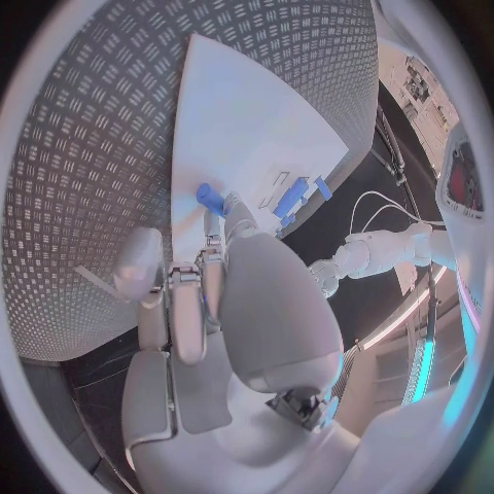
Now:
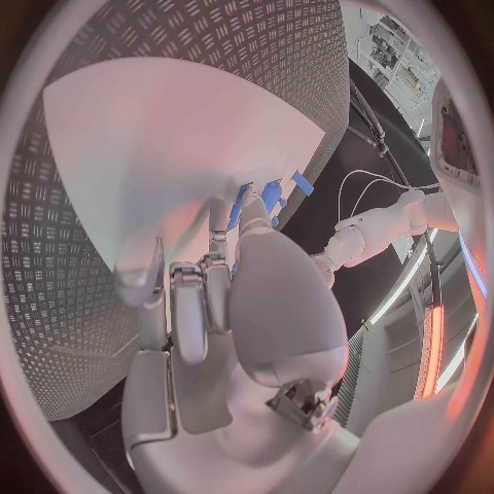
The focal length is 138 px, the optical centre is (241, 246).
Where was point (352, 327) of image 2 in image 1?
[347, 342]
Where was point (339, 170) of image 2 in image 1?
[356, 187]
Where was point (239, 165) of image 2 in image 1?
[282, 156]
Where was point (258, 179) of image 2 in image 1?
[292, 171]
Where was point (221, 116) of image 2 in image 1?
[281, 118]
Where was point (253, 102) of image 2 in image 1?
[302, 114]
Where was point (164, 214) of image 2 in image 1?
[226, 173]
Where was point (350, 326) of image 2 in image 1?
[345, 339]
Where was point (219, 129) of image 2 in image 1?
[278, 126]
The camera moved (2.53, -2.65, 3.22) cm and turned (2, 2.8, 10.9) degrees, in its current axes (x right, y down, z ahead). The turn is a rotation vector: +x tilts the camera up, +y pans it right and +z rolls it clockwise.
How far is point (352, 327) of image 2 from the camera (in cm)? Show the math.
In image 1: (347, 342)
Lens distortion: too large to triangulate
Depth ≈ 86.1 cm
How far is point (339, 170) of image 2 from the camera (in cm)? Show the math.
In image 1: (356, 187)
Lens distortion: too large to triangulate
Depth ≈ 60.8 cm
